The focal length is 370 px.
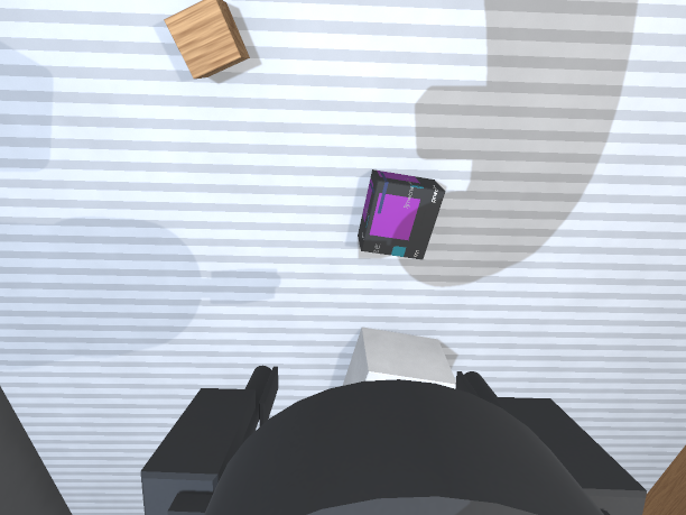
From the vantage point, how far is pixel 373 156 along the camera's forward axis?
0.35 m

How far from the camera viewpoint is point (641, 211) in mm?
393

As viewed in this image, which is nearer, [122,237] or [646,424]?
[122,237]

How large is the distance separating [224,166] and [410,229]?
18.5 cm

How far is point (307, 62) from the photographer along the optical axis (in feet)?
1.02

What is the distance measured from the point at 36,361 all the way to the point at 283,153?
1.357 feet

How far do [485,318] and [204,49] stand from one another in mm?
395

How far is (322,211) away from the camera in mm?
372

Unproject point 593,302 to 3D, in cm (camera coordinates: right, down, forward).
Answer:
(29.3, 5.3, 44.4)

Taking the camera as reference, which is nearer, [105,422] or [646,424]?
[105,422]

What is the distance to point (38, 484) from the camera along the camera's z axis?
54.9cm

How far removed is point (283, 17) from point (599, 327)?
484 millimetres

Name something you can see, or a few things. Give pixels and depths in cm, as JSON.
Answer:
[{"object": "box", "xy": [399, 214], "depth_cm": 33.7}, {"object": "cube", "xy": [207, 37], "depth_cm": 26.3}]

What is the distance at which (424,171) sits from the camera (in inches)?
14.13

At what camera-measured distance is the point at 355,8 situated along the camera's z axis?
29.5 cm

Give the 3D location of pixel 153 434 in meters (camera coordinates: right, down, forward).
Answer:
(-0.277, 0.258, 0.514)

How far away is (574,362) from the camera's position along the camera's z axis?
48.9 centimetres
